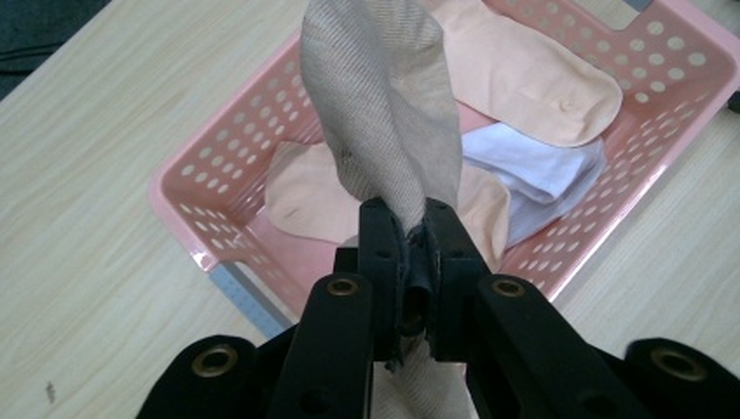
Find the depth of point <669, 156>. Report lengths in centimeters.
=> 20.4 cm
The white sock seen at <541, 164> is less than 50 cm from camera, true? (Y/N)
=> Y
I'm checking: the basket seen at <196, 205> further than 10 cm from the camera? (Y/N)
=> Y
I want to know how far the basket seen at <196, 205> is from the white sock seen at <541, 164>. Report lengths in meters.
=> 0.236 m
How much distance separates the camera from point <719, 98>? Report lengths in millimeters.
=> 211 mm
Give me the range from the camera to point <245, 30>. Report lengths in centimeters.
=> 32.5 cm
